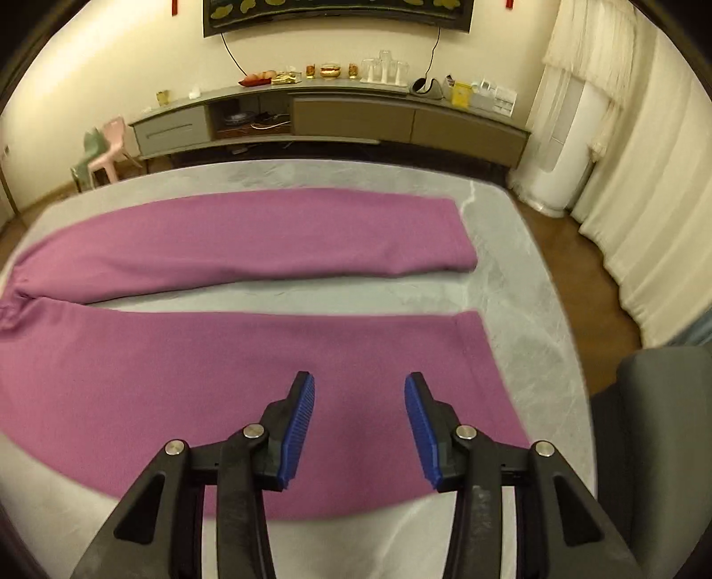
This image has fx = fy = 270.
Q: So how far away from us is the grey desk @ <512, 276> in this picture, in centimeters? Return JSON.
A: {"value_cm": 23.2}
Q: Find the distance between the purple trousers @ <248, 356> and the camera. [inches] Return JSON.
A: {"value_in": 6.6}
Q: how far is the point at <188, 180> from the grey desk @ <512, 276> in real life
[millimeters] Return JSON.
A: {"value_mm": 429}
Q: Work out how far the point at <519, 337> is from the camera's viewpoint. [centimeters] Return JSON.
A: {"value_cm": 19.1}
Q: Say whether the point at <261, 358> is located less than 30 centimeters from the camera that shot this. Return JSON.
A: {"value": true}
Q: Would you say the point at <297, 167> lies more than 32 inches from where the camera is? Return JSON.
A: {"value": false}
